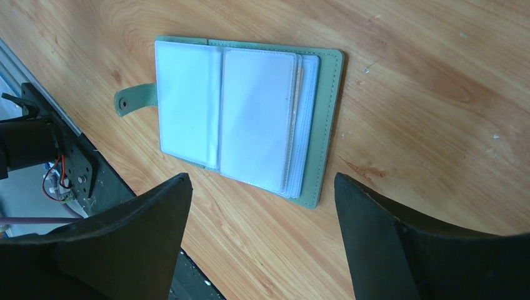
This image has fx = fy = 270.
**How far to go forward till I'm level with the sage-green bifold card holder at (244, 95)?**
Roughly 63 millimetres ahead of the tips.

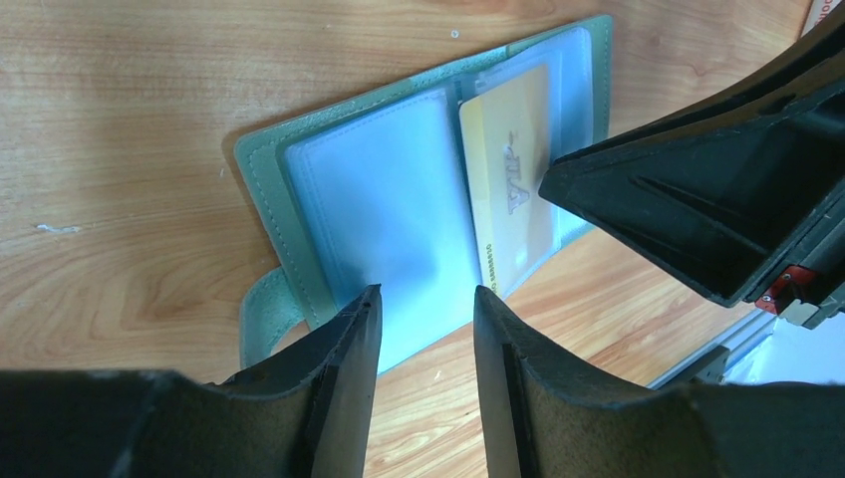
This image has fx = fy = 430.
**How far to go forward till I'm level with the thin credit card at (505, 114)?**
Roughly 54 millimetres ahead of the tips.

